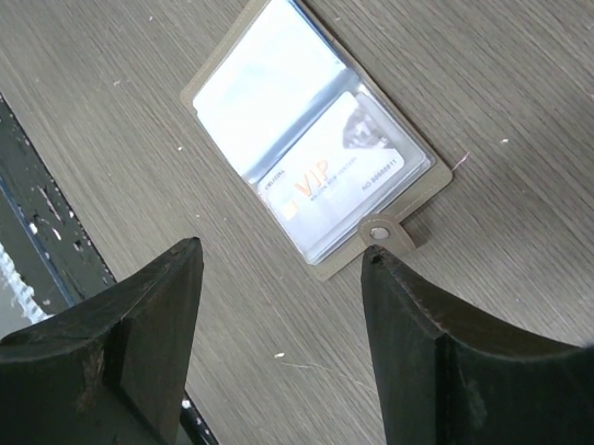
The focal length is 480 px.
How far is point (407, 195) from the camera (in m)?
0.254
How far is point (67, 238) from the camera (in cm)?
41.2
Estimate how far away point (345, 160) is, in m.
0.265
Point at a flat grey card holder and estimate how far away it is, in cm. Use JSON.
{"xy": [312, 125], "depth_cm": 27.5}
